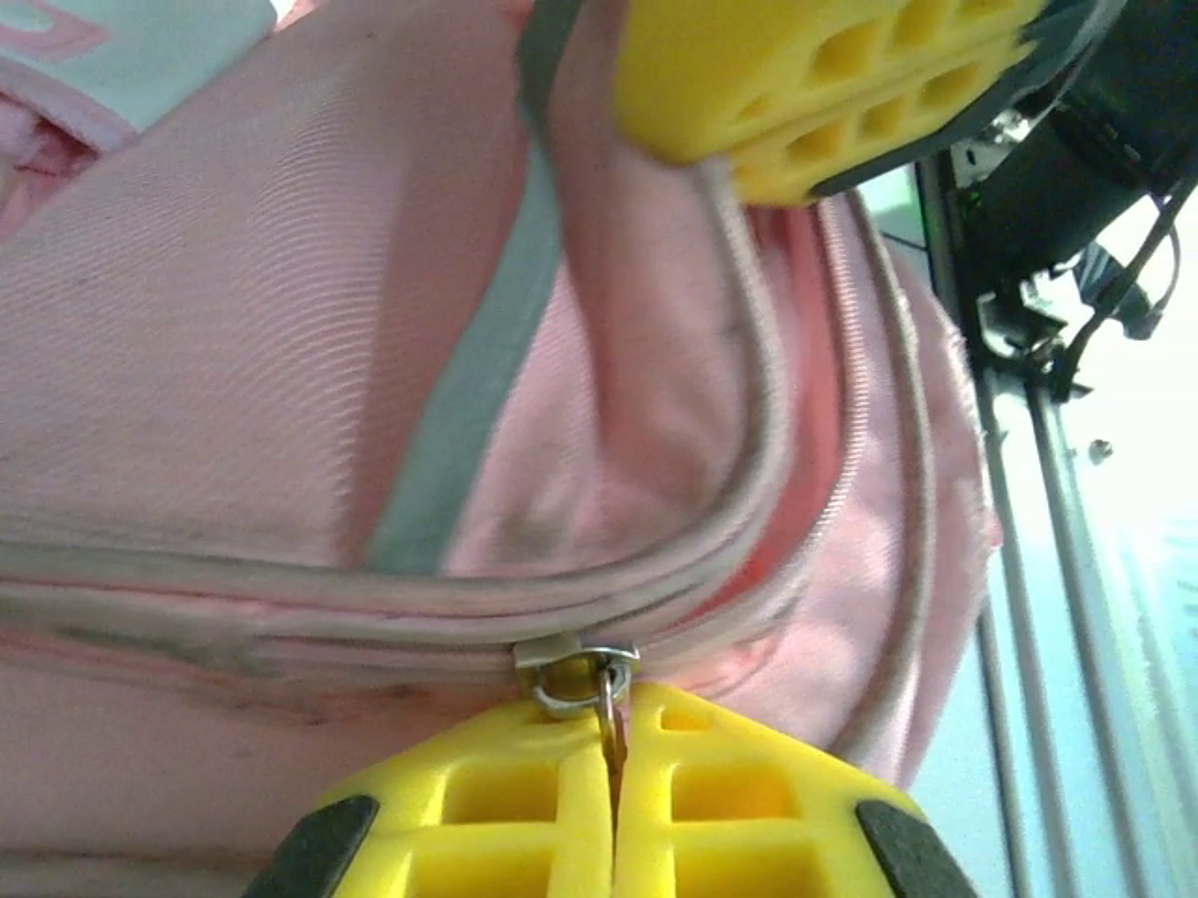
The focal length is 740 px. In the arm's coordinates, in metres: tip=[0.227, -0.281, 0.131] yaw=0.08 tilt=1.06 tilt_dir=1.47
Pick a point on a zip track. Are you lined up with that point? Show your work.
Zip track: pixel (431, 651)
Where the gripper would land if it went straight down: (463, 825)
Error right in the image ≈ -0.023 m
Error up in the image ≈ 0.006 m
Image right, in the arm's axes = (cos(yaw), sin(yaw)) = (cos(0.08), sin(0.08)) = (0.997, 0.080)
Image up, in the arm's axes = (-sin(yaw), cos(yaw)) = (-0.080, 0.997)
Move = error right × image right + error up × image up = -0.023 × (0.997, 0.080) + 0.006 × (-0.080, 0.997) = (-0.023, 0.004) m
Goal = tip + move = (0.227, -0.281) + (-0.023, 0.004) = (0.204, -0.277) m
Distance to move = √((-0.023)² + 0.004²) = 0.023 m
Lined up (within 0.02 m)? 0.023 ≥ 0.02, so no
